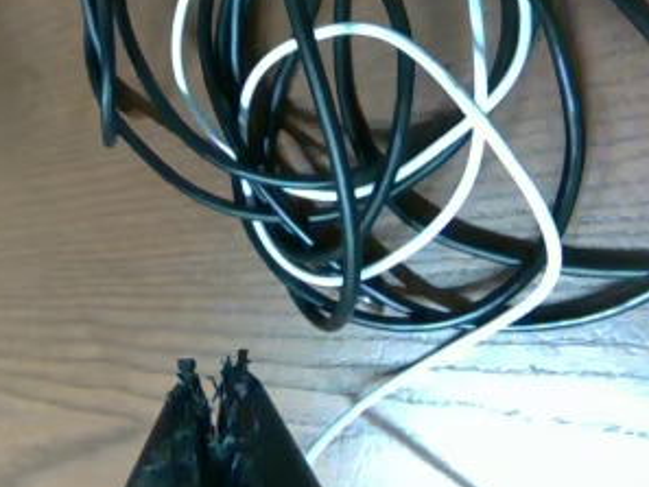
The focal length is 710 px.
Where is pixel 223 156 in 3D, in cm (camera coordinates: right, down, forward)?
(-3.2, -2.8, 22.2)

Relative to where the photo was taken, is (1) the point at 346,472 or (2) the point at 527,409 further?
(1) the point at 346,472

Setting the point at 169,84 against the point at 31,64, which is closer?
the point at 169,84

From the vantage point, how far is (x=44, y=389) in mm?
295

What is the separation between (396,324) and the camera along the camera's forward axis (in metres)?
0.217

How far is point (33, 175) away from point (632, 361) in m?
0.217

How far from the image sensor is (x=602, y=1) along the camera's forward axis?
0.190m

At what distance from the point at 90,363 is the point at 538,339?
0.169 m

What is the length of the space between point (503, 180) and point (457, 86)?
0.037m

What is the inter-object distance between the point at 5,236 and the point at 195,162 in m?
0.105

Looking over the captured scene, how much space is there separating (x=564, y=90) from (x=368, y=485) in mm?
136

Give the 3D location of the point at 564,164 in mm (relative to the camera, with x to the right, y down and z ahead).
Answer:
(61, -21, 197)

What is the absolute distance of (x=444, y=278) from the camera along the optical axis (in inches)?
8.64

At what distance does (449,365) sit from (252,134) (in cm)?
9.1

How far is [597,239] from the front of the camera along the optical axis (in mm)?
202

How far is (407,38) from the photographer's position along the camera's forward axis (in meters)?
0.185

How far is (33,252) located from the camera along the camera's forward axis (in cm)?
28.3

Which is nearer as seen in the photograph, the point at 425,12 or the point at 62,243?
the point at 425,12

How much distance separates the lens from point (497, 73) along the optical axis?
0.646 feet

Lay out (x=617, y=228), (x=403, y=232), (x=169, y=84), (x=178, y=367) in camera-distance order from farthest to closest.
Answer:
(x=178, y=367), (x=169, y=84), (x=403, y=232), (x=617, y=228)

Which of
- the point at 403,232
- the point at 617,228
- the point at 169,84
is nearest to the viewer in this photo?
the point at 617,228

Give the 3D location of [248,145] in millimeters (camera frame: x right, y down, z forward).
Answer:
(-24, -31, 221)

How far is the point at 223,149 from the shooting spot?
227mm
